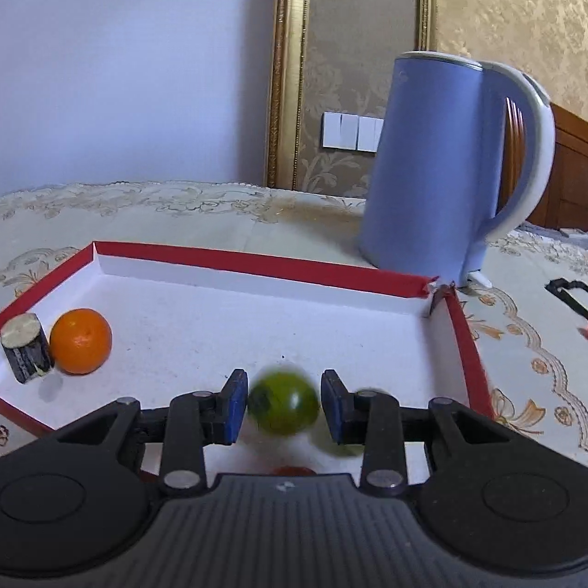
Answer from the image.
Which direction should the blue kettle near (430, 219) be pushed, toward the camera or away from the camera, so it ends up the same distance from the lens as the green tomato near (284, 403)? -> Toward the camera.
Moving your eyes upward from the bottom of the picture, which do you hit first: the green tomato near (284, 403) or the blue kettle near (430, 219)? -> The green tomato.
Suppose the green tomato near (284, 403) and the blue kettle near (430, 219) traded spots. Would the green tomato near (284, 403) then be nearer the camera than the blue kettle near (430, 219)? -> No.
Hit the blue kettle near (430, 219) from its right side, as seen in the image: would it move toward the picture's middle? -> Yes.
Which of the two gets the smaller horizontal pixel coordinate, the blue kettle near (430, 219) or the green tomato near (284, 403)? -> The green tomato.
